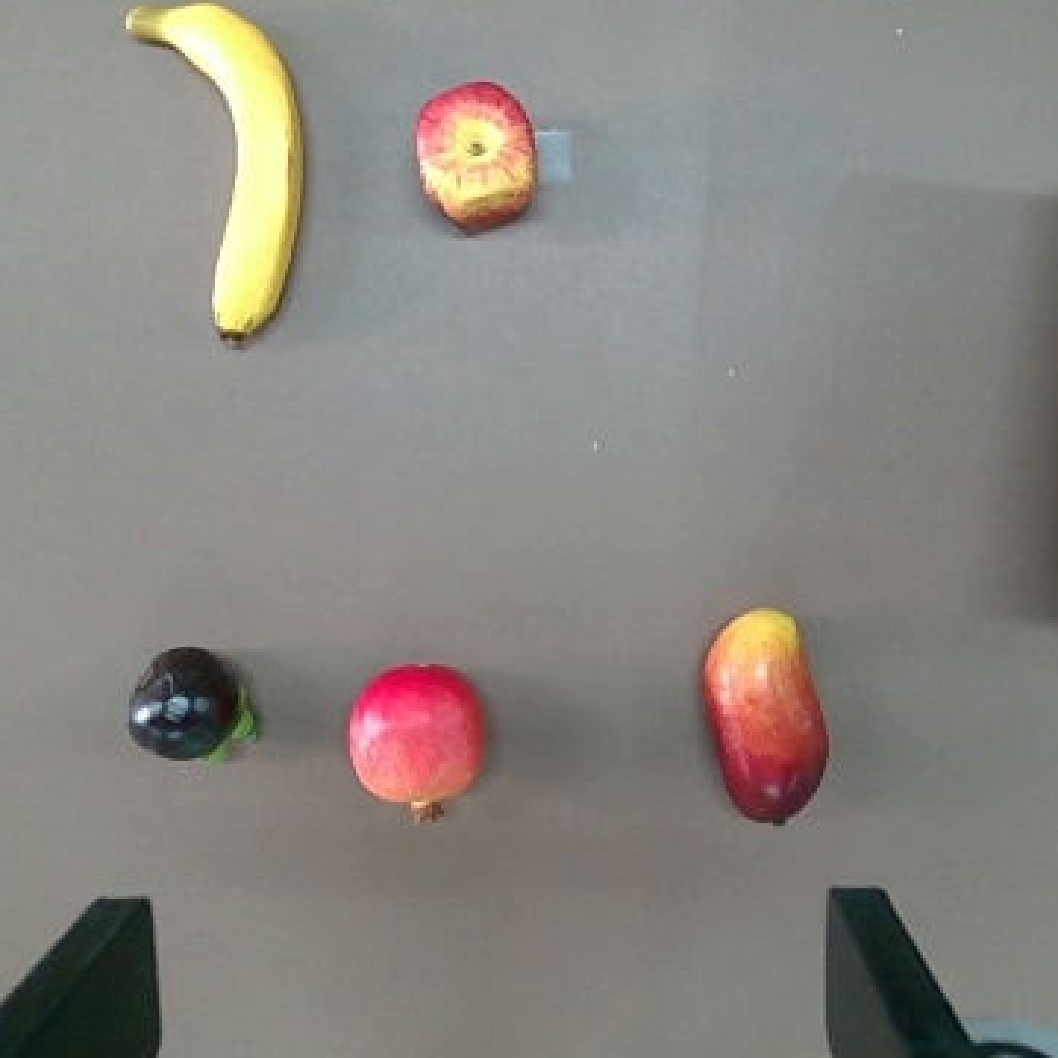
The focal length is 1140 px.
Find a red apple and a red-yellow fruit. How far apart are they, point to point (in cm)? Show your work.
Red apple: at (474, 130), depth ≈ 59.4 cm
Red-yellow fruit: at (759, 695), depth ≈ 62.8 cm
Gap across the image ≈ 33.8 cm
Depth gap = 62.8 − 59.4 = 3.4 cm
Total distance = √(gap across the image² + depth gap²) = √(33.8² + 3.4²) = 34.0 cm
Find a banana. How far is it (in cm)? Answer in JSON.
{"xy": [218, 42], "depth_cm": 62.1}
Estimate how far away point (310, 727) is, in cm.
67.8
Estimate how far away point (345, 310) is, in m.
0.659
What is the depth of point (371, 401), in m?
0.664
